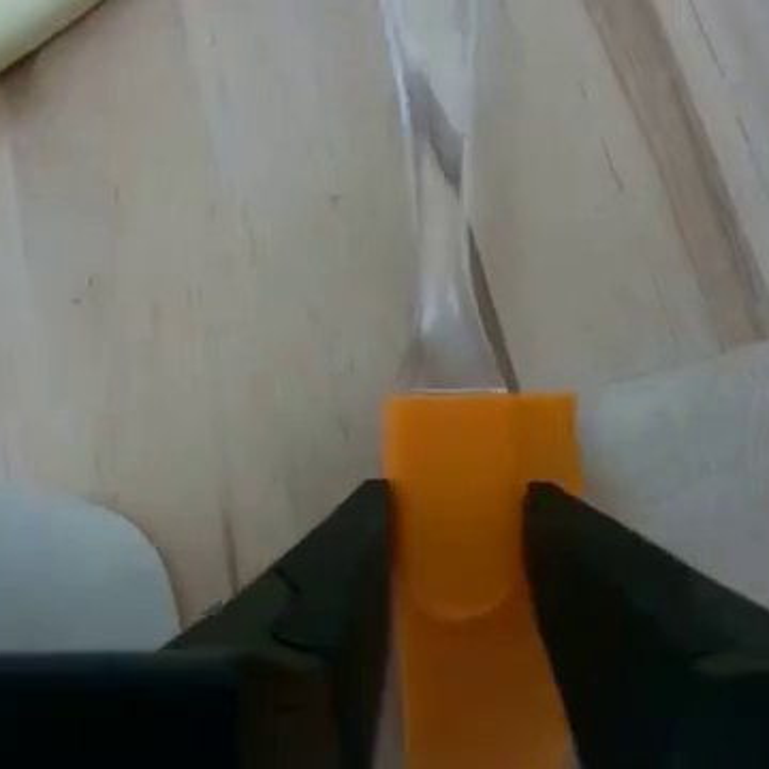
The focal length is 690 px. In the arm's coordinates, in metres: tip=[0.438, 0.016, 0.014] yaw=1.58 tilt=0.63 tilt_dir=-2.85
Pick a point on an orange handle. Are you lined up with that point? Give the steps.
Orange handle: pixel (479, 513)
Where the gripper would land if it went straight down: (463, 511)
Gap right in the image ≈ 0.003 m
Gap up in the image ≈ -0.002 m
Image right, in the arm's axes = (cos(yaw), sin(yaw)) = (cos(1.58), sin(1.58)) = (-0.009, 1.000)
Image up, in the arm's axes = (-sin(yaw), cos(yaw)) = (-1.000, -0.009)
Move = gap right · image right + gap up · image up = 0.003 · (-0.009, 1.000) + (-0.002) · (-1.000, -0.009) = (0.002, 0.003) m
Target = tip + move = (0.438, 0.016) + (0.002, 0.003) = (0.440, 0.019) m
Length of the move = √(0.002² + 0.003²) = 0.004 m
Lined up (within 0.02 m)? 0.004 < 0.02, so yes
